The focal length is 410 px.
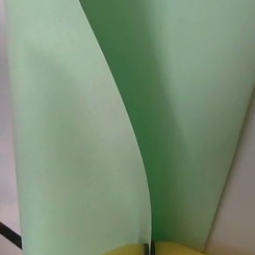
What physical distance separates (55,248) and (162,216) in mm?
32

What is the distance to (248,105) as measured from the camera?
81mm

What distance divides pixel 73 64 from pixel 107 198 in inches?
1.22

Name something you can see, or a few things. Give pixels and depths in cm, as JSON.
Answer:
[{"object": "paper", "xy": [154, 90], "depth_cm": 8.7}]

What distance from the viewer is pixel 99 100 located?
0.090 m

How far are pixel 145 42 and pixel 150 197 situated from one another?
33 mm

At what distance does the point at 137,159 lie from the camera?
88 millimetres

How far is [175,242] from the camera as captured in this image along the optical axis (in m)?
0.089

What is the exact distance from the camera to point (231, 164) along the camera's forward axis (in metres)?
0.084

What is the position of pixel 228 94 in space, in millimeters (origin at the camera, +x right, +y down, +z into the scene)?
(20, -7, 80)

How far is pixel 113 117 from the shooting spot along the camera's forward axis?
3.51 inches

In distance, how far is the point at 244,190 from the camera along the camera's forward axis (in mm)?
82

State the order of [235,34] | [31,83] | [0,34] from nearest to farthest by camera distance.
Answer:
[235,34], [31,83], [0,34]

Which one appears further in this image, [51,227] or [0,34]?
[0,34]

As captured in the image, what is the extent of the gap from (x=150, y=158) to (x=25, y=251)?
0.050 metres

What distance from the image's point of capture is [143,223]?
0.296 ft

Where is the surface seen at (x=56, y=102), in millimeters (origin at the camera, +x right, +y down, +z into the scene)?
(-16, -6, 96)

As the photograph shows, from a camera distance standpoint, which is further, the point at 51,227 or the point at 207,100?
the point at 51,227
